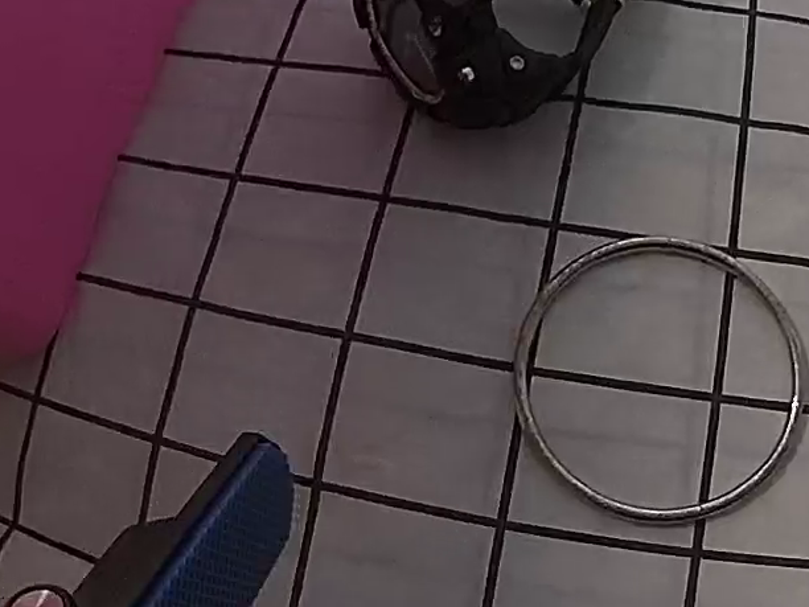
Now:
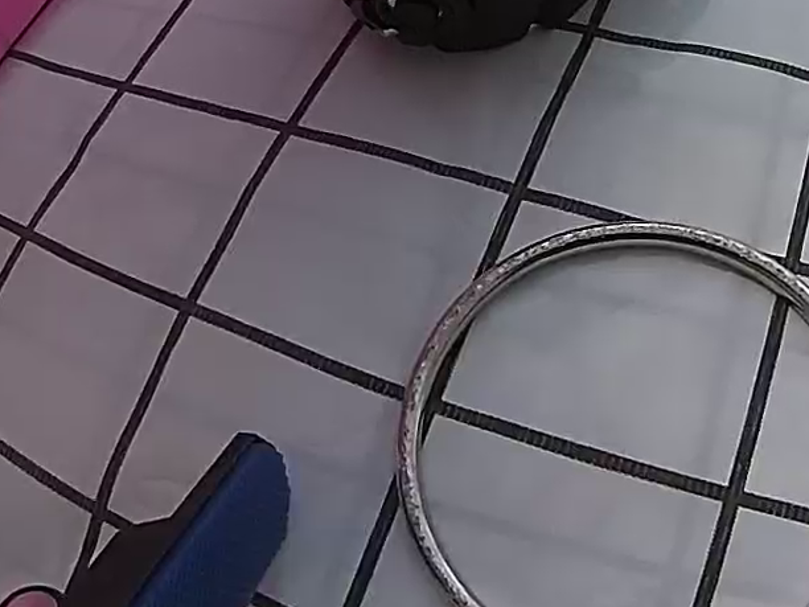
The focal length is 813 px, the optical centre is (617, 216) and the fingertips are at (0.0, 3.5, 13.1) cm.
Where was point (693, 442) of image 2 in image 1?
[688, 368]
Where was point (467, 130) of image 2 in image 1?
[510, 185]
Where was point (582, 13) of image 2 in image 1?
[571, 87]
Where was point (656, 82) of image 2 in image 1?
[629, 136]
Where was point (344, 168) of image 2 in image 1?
[433, 224]
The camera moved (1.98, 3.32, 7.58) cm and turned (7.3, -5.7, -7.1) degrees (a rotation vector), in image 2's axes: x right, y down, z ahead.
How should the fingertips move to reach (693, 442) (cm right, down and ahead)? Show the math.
Same point in image 1: (688, 368)
Lens distortion: small
With the camera's turn undone = (688, 368) rotated by (-7.3, 5.7, 7.1) degrees = (747, 494)
Disparity in x = 747 - 693 = 54 px
Pixels from centre = 747 - 617 = 130 px
Depth = (focal length * move right - pixels from centre * move ahead) / disparity = (813 * 1.98 - 130 * 7.58) / 54 = (1609.74 - 985.4) / 54 = 624.34 / 54 = 11.6 cm
Right of the camera = (x - centre x) * depth / focal length = (693 - 617) * 11.6 / 813 = 1.1 cm
Down from the camera = (y - centre y) * depth / focal length = (442 - 216) * 11.6 / 813 = 3.2 cm
From the fingertips = (right, down, depth) - fingertips = (1.1, 3.2, 11.6) - (0.0, 3.5, 13.1) = (1.1, -0.3, -1.5) cm
Between the fingers? yes
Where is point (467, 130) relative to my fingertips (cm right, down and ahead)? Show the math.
Same point in image 1: (510, 185)
Lens distortion: small
With the camera's turn undone = (510, 185) rotated by (-7.3, 5.7, 7.1) degrees = (589, 280)
Disparity in y = 280 - 130 = 150 px
Pixels from centre = 280 - 216 = 64 px
Depth = (focal length * move down - pixels from centre * move ahead) / disparity = (813 * 3.32 - 64 * 7.58) / 150 = (2699.16 - 485.12) / 150 = 2214.04 / 150 = 14.8 cm
Right of the camera = (x - centre x) * depth / focal length = (467 - 617) * 14.8 / 813 = -2.7 cm
Down from the camera = (y - centre y) * depth / focal length = (130 - 216) * 14.8 / 813 = -1.6 cm
From the fingertips = (right, down, depth) - fingertips = (-2.7, -1.6, 14.8) - (0.0, 3.5, 13.1) = (-2.7, -5.1, 1.7) cm
Between the fingers? no
